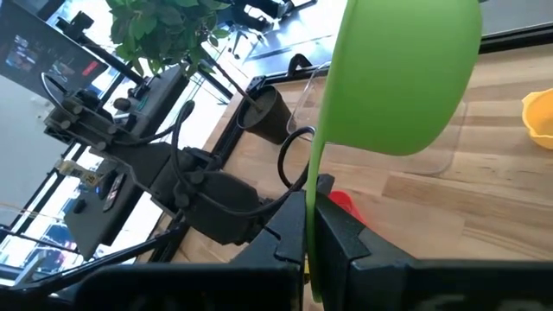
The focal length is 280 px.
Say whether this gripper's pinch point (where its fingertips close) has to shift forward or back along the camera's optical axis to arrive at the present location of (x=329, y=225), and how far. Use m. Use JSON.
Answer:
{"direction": "back", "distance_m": 0.033}

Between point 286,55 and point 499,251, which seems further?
point 286,55

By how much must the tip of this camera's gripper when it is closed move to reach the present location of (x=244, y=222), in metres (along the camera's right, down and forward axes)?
(-0.050, 0.052, 0.189)

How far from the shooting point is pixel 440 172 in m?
0.401

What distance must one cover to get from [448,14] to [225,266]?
0.103 meters

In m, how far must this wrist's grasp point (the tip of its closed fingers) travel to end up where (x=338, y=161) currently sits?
0.435

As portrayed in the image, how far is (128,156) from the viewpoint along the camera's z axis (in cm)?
34.7

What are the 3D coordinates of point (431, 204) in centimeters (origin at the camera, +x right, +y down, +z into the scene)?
(20.8, 6.7, 38.6)

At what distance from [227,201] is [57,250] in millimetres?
3254

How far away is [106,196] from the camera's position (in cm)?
106.3

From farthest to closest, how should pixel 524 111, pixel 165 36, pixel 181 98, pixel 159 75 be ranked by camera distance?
pixel 159 75, pixel 181 98, pixel 165 36, pixel 524 111

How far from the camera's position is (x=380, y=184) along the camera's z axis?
45.1 cm

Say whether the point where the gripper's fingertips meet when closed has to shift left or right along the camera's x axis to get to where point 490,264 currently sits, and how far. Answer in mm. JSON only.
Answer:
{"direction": "right", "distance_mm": 16}

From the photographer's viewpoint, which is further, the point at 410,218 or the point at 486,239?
the point at 410,218

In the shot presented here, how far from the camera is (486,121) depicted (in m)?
0.396

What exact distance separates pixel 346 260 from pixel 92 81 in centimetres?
123.0

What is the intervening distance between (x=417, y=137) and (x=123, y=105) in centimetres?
135.3

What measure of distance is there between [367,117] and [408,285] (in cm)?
7.3

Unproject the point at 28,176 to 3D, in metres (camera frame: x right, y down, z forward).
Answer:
(-2.256, 0.183, 2.463)

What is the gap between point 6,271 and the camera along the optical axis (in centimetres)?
248.3

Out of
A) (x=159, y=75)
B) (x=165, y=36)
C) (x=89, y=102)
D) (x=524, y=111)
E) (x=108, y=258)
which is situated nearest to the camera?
(x=524, y=111)

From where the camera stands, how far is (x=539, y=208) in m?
0.311

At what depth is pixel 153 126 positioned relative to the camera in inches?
40.60

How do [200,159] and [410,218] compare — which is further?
[410,218]

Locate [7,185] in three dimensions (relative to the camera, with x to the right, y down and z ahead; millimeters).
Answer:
(-2351, 251, 2376)

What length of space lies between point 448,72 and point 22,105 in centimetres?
332.1

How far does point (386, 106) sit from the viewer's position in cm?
9.9
